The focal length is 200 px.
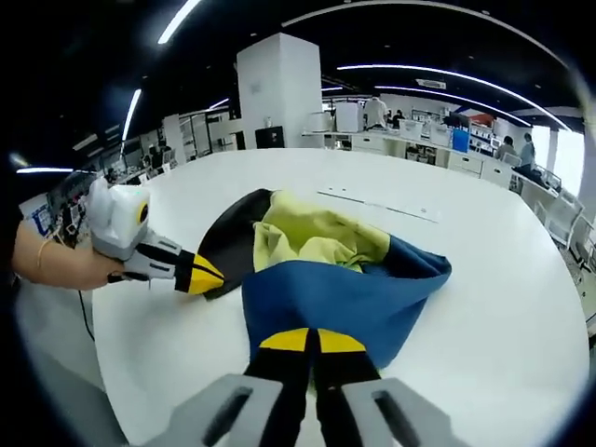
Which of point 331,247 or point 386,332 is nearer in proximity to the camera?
point 386,332

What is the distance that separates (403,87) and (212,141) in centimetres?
636.6

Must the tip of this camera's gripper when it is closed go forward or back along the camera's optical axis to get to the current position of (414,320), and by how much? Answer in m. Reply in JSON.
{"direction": "forward", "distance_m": 0.037}

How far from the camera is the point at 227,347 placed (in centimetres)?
16.4

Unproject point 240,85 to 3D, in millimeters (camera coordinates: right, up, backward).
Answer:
(-1118, 2550, -2399)

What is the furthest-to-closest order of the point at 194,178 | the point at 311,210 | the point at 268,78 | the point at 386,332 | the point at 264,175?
the point at 268,78, the point at 194,178, the point at 264,175, the point at 311,210, the point at 386,332

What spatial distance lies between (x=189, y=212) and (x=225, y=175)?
13.65 inches

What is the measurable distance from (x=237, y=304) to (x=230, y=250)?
10.0 centimetres

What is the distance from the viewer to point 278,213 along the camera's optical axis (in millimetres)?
272

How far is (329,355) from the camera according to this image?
0.078 m

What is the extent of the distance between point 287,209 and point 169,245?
0.168 meters

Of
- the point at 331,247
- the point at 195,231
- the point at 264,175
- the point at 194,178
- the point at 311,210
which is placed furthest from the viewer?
the point at 194,178

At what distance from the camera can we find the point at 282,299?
0.468ft

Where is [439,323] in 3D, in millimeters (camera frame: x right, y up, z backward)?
(142, -93, -163)

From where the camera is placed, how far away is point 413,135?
1731 mm

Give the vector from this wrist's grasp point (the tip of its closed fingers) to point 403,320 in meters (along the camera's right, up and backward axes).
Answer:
(0.079, -0.023, -0.029)

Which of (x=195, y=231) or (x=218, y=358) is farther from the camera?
(x=195, y=231)

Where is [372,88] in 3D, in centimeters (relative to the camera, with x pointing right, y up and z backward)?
(212.1, 485.6, -477.6)

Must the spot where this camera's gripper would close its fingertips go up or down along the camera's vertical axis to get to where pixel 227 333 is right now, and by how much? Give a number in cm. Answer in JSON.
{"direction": "down", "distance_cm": 4.6}

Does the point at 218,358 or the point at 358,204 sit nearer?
the point at 218,358

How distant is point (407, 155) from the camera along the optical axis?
3.893 metres

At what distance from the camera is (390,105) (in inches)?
189.96

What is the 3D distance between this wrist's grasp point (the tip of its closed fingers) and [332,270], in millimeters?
45

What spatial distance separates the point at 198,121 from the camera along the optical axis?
188.74 inches

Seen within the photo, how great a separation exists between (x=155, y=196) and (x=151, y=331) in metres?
0.772

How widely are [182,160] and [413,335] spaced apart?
21.850ft

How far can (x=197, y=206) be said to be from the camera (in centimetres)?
48.7
